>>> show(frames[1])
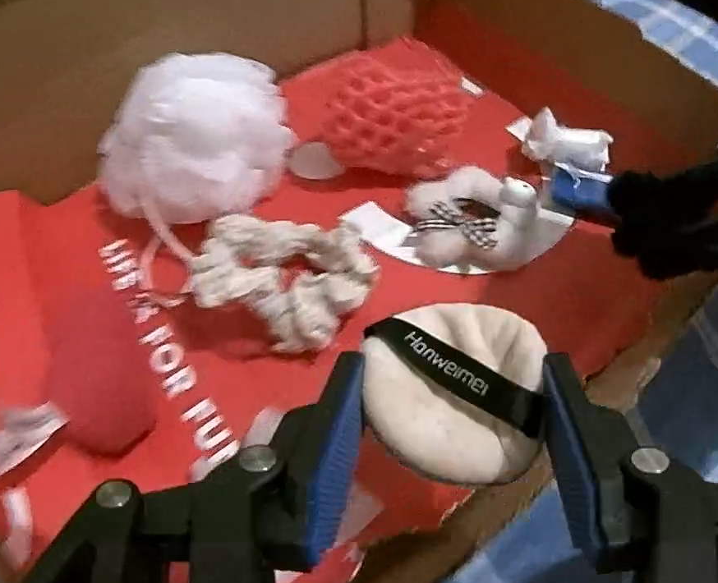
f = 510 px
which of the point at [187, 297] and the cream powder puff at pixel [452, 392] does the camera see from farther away The point at [187, 297].
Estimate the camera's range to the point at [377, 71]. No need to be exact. 216 millimetres.
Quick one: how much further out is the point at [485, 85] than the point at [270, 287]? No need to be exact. 114 millimetres.
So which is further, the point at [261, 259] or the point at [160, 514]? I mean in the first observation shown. The point at [261, 259].
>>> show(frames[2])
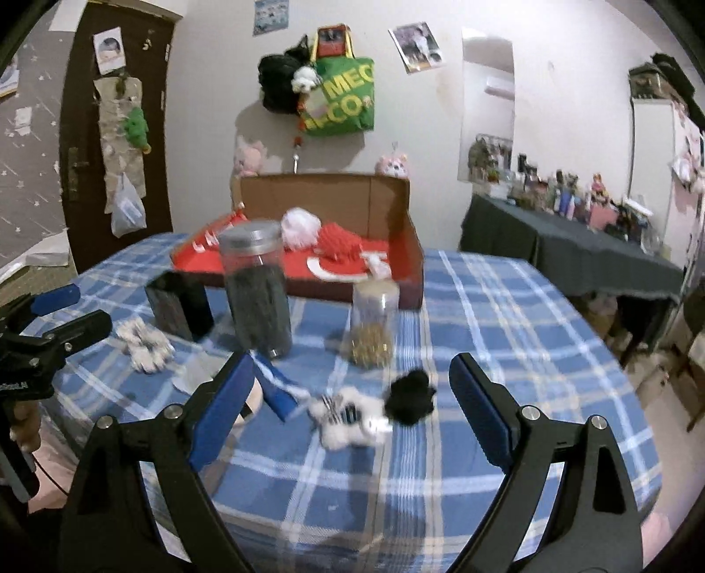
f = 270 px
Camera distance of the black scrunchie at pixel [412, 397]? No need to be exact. 189 millimetres.
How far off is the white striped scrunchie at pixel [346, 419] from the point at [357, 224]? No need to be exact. 431 millimetres.
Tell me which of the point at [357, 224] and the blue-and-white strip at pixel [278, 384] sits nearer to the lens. The blue-and-white strip at pixel [278, 384].
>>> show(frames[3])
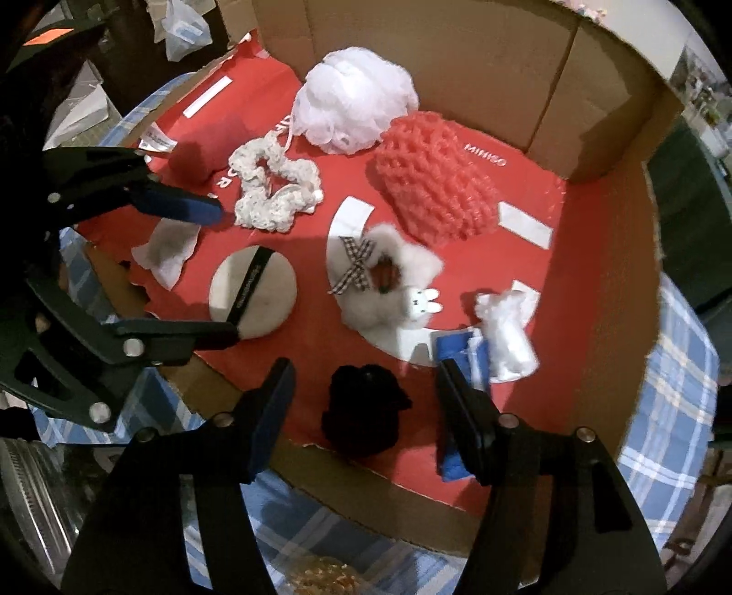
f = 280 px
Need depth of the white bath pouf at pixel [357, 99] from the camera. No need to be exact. 147 millimetres.
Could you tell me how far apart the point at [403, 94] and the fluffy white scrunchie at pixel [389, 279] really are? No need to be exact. 128 millimetres.
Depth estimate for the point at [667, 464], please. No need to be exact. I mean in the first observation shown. 70 millimetres.
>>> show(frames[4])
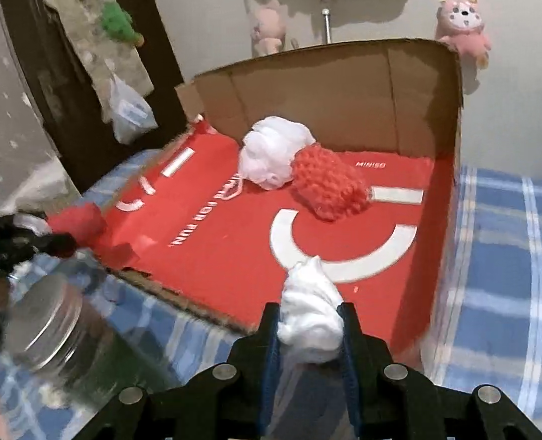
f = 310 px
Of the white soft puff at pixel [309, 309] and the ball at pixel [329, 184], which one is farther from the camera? The ball.
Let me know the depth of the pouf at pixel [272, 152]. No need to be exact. 328 millimetres.
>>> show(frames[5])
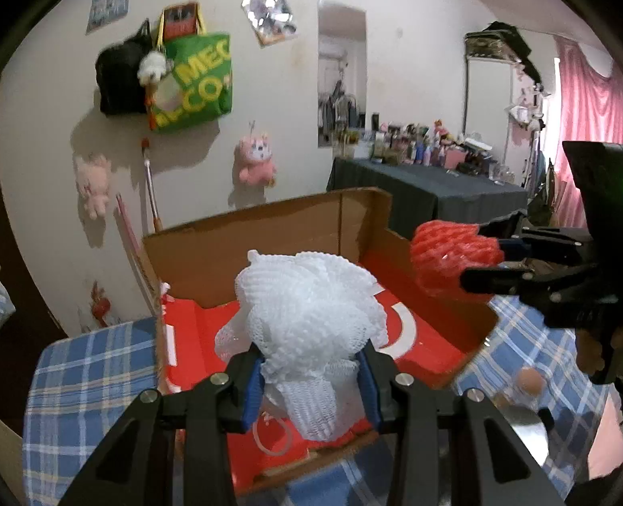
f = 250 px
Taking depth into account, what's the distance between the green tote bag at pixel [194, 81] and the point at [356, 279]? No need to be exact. 908 millimetres.
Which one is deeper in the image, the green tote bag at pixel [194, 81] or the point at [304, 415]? The green tote bag at pixel [194, 81].
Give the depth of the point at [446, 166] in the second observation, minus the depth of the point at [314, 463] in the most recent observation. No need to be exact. 1078 millimetres.
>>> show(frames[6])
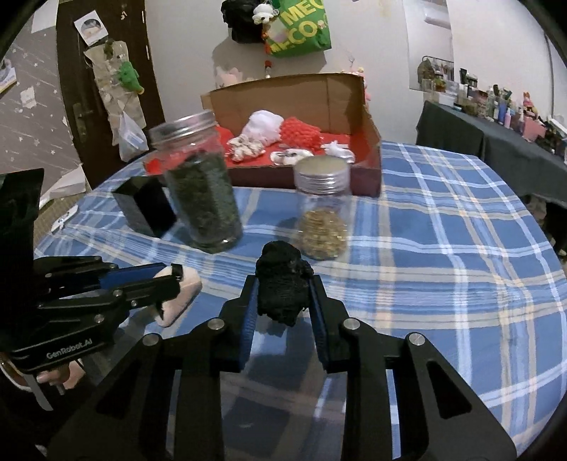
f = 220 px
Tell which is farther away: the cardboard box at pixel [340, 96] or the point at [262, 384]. The cardboard box at pixel [340, 96].
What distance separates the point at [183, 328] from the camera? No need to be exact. 142 millimetres.
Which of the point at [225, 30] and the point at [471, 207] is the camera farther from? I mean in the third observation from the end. The point at [225, 30].
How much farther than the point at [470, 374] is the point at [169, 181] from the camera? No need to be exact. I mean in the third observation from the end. 261 millimetres.
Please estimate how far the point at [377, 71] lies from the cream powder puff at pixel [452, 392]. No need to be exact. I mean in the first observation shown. 162 millimetres.
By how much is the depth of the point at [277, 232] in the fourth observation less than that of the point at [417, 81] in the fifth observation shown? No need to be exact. 900 millimetres.
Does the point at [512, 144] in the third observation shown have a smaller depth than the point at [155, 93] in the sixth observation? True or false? True.
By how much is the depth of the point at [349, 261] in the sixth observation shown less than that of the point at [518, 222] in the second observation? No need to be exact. 599 millimetres.
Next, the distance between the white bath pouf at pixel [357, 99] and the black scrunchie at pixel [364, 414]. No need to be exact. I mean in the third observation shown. 176 millimetres.
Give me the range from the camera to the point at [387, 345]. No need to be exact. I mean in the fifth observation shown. 284 millimetres.
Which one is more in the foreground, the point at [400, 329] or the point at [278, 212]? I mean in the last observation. The point at [400, 329].
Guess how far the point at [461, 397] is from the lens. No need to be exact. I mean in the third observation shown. 88 millimetres.
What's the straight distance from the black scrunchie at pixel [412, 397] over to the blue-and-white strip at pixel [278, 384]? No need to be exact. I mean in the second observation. 107 millimetres.
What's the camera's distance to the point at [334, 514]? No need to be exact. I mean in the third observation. 116 millimetres.
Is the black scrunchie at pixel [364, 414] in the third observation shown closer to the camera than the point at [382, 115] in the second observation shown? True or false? True.
